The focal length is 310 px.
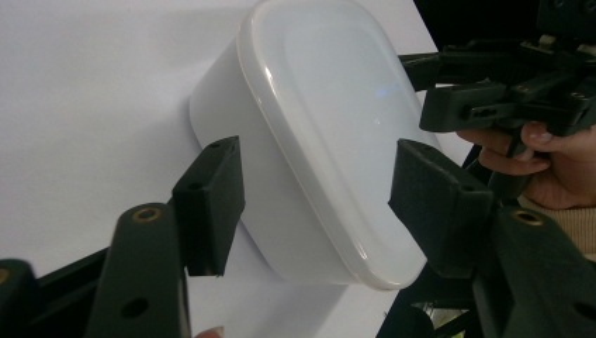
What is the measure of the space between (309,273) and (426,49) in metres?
0.426

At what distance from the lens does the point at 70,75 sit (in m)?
0.118

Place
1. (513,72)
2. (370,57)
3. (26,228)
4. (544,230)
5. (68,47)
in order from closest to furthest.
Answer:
(544,230)
(26,228)
(68,47)
(370,57)
(513,72)

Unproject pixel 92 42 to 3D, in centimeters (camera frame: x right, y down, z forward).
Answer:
(-8.7, -5.3, 12.7)

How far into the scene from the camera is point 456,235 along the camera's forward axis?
0.077 metres

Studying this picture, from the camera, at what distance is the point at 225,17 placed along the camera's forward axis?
0.608ft

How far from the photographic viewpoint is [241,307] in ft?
0.452

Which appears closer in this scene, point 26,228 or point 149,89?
point 26,228

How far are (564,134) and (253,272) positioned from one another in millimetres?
173

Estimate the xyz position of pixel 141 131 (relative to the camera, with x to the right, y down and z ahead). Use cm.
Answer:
(-6.7, -1.6, 13.0)

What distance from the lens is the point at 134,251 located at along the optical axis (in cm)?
6.1

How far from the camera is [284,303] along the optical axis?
0.154 metres

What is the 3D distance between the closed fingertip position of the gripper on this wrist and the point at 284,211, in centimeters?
2.9

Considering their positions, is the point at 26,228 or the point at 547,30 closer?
the point at 26,228

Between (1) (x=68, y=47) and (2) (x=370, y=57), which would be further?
(2) (x=370, y=57)

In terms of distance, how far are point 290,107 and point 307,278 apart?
0.077 metres

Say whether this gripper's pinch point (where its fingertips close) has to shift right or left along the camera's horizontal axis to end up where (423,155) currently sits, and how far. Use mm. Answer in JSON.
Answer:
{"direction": "right", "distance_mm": 33}

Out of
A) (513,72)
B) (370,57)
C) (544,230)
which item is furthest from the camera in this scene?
(513,72)

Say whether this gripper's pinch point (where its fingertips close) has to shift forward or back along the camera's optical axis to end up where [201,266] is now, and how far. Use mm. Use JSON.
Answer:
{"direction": "back", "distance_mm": 29}

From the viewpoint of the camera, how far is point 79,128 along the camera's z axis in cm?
11.5

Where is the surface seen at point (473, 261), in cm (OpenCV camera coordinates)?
(4.5, 2.4, 7.9)

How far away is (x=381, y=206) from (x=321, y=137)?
1.50 inches

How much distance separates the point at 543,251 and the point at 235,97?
10.0 cm

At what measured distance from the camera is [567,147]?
17.1cm

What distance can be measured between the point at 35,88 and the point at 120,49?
0.038 meters

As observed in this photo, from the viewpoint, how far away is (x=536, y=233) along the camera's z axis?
0.066m

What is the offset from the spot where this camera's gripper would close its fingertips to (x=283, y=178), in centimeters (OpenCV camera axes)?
(-1.0, 0.8, 0.8)
